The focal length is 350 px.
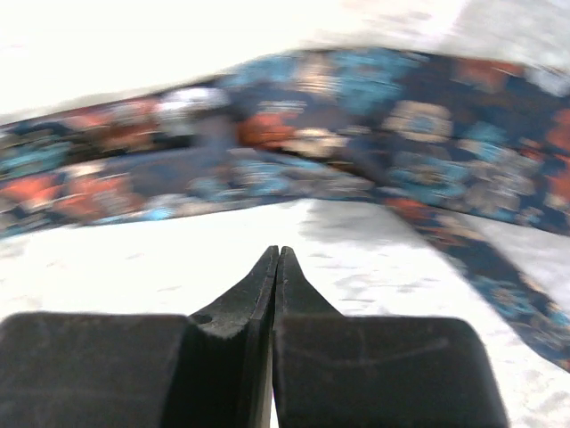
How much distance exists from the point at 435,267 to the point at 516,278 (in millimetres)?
44

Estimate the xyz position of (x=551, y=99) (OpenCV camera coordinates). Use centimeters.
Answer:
(12.1, -5.3, 16.2)

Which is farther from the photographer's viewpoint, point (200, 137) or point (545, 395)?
point (545, 395)

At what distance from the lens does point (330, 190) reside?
0.17 meters

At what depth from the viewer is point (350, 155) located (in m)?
0.17

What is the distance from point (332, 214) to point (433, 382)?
6.12 inches

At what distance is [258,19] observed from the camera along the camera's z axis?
14.6 cm

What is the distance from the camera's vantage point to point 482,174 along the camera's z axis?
17.7 centimetres

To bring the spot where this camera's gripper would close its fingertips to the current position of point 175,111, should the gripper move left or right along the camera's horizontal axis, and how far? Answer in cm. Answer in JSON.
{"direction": "left", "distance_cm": 4.3}

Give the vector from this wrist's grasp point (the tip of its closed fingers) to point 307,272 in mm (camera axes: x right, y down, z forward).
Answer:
(14, 16, 50)

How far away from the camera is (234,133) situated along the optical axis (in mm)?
154

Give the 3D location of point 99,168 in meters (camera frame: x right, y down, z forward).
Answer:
(-0.082, -0.018, 0.149)

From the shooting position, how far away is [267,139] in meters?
0.16

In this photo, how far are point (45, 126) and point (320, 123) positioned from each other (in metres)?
0.12

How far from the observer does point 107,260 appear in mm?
193

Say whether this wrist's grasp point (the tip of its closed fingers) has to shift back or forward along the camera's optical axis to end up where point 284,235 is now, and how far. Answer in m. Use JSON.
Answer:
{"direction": "forward", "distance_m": 0.040}

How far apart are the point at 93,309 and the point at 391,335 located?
0.723 feet

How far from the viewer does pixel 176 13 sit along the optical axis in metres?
0.14

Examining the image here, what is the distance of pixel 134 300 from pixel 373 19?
192mm

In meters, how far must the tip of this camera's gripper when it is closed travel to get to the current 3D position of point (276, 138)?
0.05

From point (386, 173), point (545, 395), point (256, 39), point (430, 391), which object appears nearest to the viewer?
point (430, 391)

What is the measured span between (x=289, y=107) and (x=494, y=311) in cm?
17.6

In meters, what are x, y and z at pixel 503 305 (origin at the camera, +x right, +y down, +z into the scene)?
(0.127, 0.056, 0.207)

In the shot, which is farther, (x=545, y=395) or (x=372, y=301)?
(x=545, y=395)

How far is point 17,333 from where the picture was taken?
0.03 meters

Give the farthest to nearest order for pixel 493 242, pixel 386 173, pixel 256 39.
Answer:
pixel 493 242 > pixel 386 173 > pixel 256 39

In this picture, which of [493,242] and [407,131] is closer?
[407,131]
